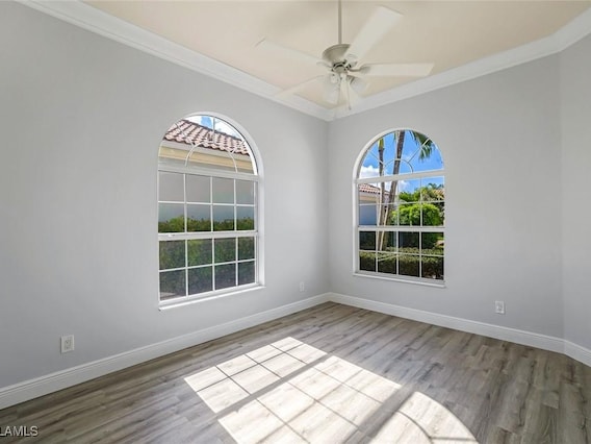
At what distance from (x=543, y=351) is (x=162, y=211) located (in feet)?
12.4

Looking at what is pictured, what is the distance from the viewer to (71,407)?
6.75 ft

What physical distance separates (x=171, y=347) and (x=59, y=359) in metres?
0.84

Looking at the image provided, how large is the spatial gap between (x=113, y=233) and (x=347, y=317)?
274 centimetres

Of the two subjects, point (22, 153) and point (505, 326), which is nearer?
point (22, 153)

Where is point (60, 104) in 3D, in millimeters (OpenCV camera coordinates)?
(-1741, -869, 2295)

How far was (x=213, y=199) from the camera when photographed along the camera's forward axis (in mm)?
3326

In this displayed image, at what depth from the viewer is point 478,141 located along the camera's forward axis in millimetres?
3215

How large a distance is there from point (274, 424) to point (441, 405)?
1.11m

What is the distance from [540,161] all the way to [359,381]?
260 centimetres

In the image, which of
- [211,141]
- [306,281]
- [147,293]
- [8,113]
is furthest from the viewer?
[306,281]

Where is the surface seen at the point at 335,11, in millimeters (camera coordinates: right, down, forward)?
(316, -1642, 2388)

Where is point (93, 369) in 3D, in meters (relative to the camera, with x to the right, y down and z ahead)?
(-1.58, 1.15, 2.42)

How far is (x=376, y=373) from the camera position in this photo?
2456mm

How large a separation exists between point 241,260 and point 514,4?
3.37 meters

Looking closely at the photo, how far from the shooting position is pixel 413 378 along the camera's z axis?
2362 millimetres

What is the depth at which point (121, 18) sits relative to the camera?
249 centimetres

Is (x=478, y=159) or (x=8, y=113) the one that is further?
(x=478, y=159)

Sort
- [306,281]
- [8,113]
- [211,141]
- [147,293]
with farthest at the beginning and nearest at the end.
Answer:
1. [306,281]
2. [211,141]
3. [147,293]
4. [8,113]

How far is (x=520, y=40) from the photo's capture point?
2756 millimetres

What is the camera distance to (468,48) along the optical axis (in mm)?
2902

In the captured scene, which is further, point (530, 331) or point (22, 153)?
point (530, 331)

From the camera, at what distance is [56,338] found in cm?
227
